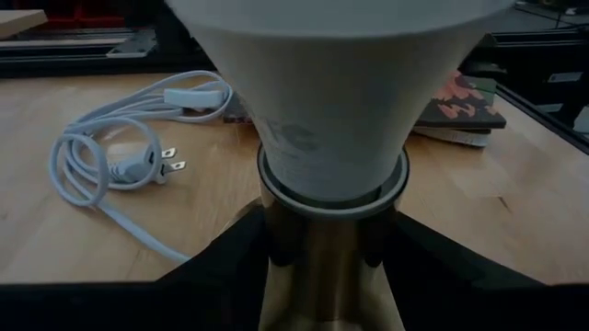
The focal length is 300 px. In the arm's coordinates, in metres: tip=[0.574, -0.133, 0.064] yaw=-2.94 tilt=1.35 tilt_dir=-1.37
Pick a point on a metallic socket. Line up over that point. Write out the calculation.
Metallic socket: pixel (332, 244)
Going straight down, the gripper lands at: (318, 298)
Offset right in the picture ≈ -0.002 m
Offset up in the picture ≈ -0.028 m (measured parallel to the ground, though from here the point appears above the landing spot)
Picture right, in the arm's axes = (cos(yaw), sin(yaw)) = (cos(-2.94), sin(-2.94)) = (-0.980, -0.200)
Picture up, in the arm's axes = (-sin(yaw), cos(yaw)) = (0.200, -0.980)
Move = offset right × picture right + offset up × picture up = -0.002 × (-0.980, -0.200) + (-0.028) × (0.200, -0.980) = (-0.004, 0.028) m
New position = tip + move = (0.574, -0.133) + (-0.004, 0.028) = (0.570, -0.105) m
Length of the move = √((-0.004)² + 0.028²) = 0.028 m
Lined up to begin with (within 0.02 m)? 0.028 ≥ 0.02, so no
